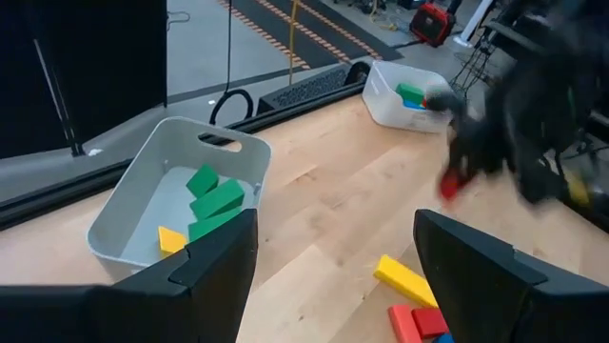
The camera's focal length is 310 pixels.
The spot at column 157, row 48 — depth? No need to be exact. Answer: 58 inches
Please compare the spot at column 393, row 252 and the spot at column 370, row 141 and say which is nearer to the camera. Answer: the spot at column 393, row 252
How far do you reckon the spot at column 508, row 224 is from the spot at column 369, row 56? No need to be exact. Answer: 117 inches
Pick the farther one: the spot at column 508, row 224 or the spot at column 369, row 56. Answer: the spot at column 369, row 56
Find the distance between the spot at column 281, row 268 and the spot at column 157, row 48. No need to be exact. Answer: 59 inches
